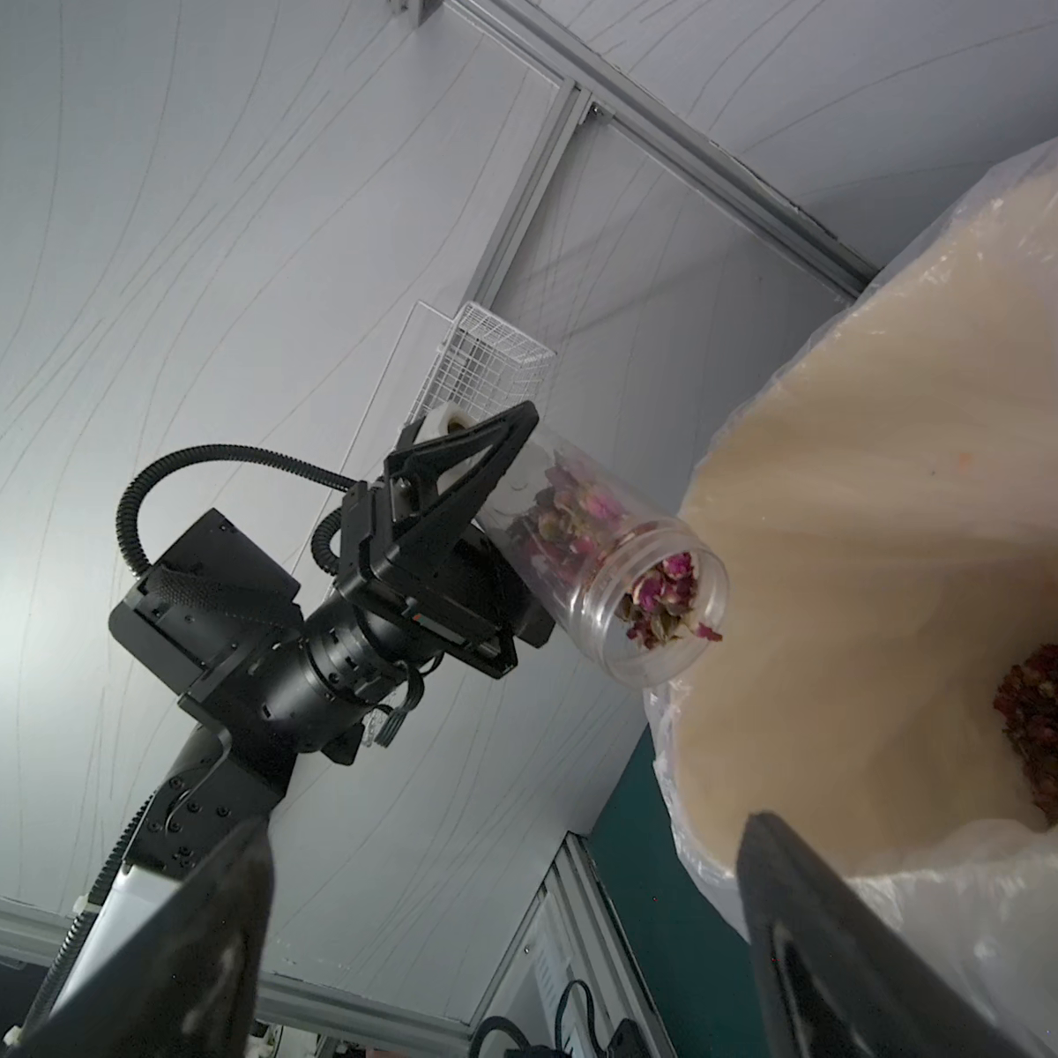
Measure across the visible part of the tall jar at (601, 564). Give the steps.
Actual size: about 5.6 cm
Endpoints: (556, 619), (651, 504)
Size in pixels = sqrt((651 - 556)^2 + (619 - 504)^2) = 149 px
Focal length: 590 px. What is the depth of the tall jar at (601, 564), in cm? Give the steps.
Depth = focal length * actual size / size in pixels = 590 * 5.6 / 149 = 22.2 cm
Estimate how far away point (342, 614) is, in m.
0.28
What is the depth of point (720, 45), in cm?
54.7
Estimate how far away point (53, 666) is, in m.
0.63
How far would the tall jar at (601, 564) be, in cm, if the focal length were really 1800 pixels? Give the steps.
Depth = focal length * actual size / size in pixels = 1800 * 5.6 / 149 = 67.7 cm
